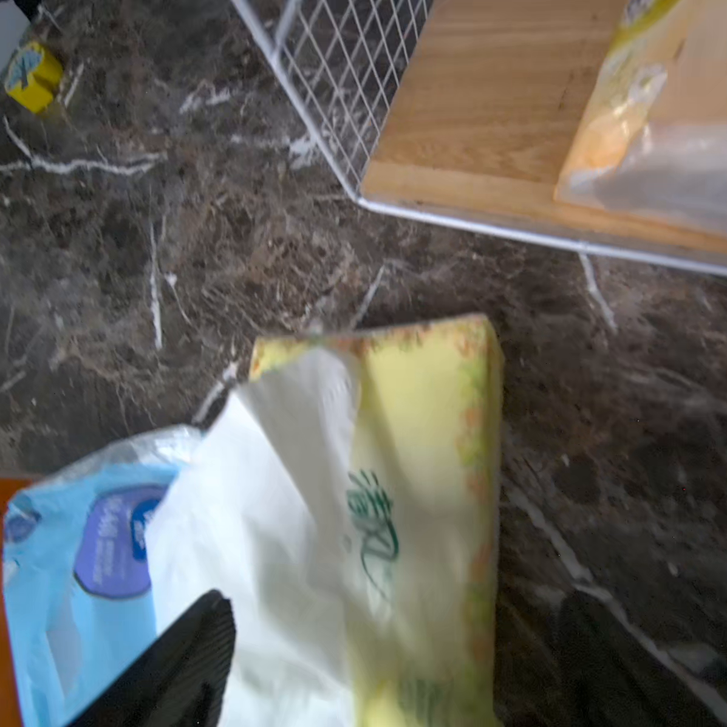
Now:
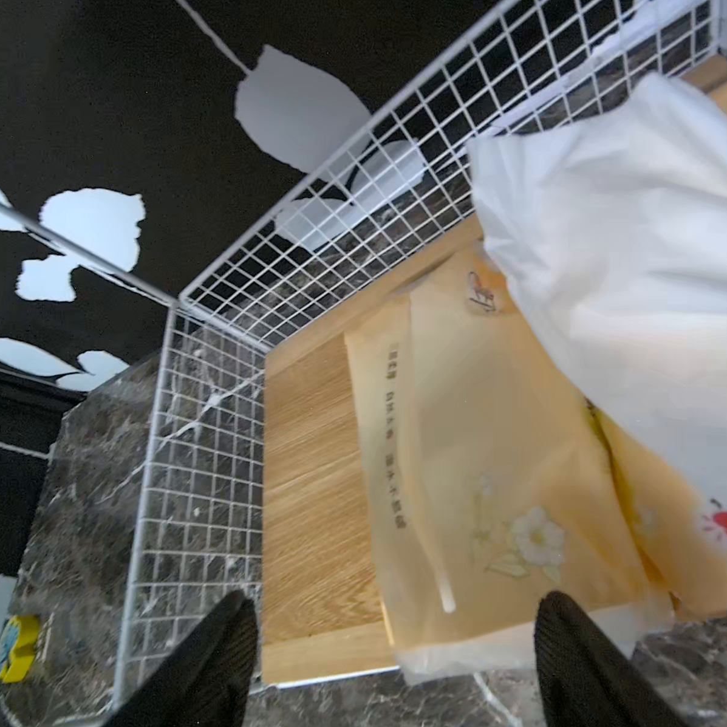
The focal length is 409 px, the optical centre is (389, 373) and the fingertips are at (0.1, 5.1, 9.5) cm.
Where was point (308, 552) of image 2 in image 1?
[463, 97]
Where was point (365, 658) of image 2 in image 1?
[494, 204]
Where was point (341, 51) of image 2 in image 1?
out of view
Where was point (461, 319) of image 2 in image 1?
out of view
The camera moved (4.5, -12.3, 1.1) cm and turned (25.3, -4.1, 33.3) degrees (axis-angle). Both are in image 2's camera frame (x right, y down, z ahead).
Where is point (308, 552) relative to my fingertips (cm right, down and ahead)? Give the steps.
Match in image 1: (463, 97)
Lens distortion: small, but non-square pixels can throw off triangulation
Depth: about 21.5 cm
Right of the camera: about -4.3 cm
Down from the camera: about 8.7 cm
Offset = (right, down, depth) - fingertips = (-4.3, 8.7, 21.5) - (0.1, 5.1, 9.5) = (-4.4, 3.6, 12.0) cm
Is that point where the fingertips would close? no
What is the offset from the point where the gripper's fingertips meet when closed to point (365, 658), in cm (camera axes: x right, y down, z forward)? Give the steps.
Match in image 1: (494, 204)
Lens distortion: small, but non-square pixels can throw off triangulation
Depth: about 17.9 cm
Right of the camera: about -1.0 cm
Down from the camera: about 11.6 cm
Offset = (right, down, depth) - fingertips = (-1.0, 11.6, 17.9) - (0.1, 5.1, 9.5) = (-1.1, 6.5, 8.4) cm
Is that point where the fingertips would close? no
